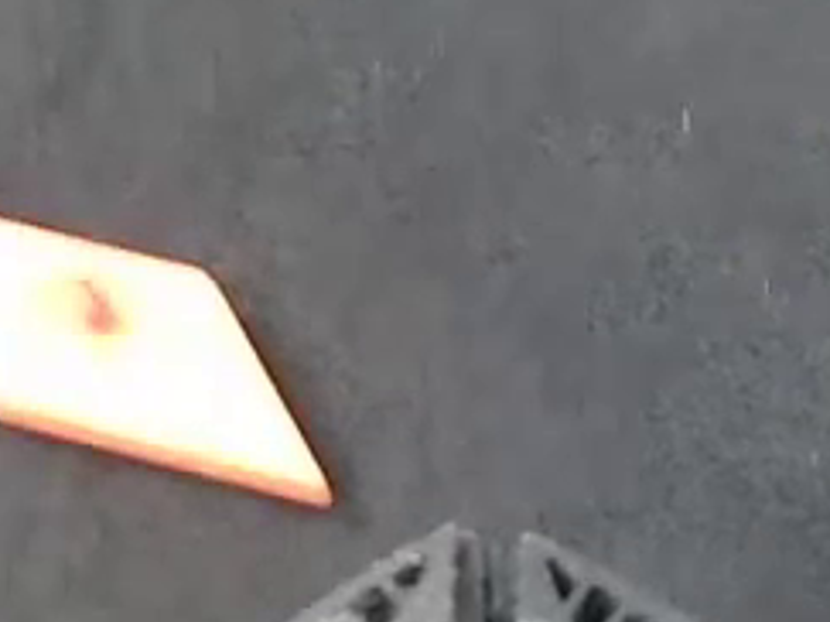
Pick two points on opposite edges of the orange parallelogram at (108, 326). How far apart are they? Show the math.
Real span ~ 2.7 cm
Edges: (79, 443), (128, 252)
Apparent span = sqrt((128 - 79)**2 + (443 - 252)**2) = 197 px
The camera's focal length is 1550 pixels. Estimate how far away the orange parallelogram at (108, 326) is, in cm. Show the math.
Distance from the camera = focal length * real span / apparent span = 1550 * 2.7 / 197 = 21.2 cm
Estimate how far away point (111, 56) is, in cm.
24.1
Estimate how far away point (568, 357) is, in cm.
22.1
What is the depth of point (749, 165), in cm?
23.7
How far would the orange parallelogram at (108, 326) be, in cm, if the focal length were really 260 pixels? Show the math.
Distance from the camera = focal length * real span / apparent span = 260 * 2.7 / 197 = 3.6 cm
